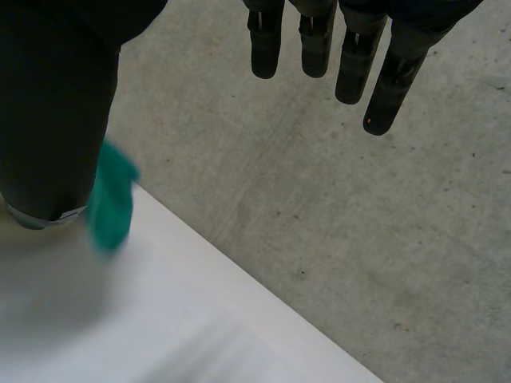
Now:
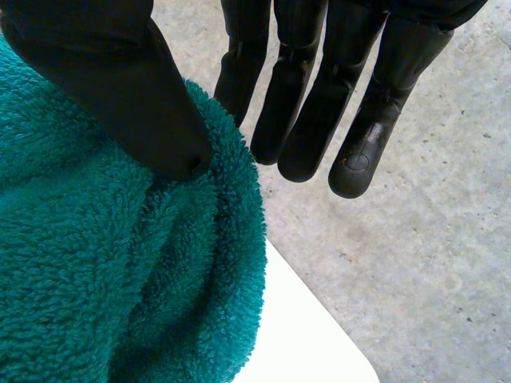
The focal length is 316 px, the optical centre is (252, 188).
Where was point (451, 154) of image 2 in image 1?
[477, 197]
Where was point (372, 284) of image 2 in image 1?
[440, 352]
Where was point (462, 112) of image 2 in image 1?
[473, 154]
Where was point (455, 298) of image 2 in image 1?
out of view
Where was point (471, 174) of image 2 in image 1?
[505, 212]
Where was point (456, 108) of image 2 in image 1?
[465, 152]
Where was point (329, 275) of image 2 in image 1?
[389, 351]
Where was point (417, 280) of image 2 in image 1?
[489, 338]
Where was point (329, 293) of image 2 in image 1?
[395, 372]
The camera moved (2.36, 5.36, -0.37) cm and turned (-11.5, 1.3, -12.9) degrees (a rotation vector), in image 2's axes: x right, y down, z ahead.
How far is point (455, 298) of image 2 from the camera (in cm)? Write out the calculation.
Same point in image 1: out of view, so can't triangulate
Depth by eye ~ 58.6 cm
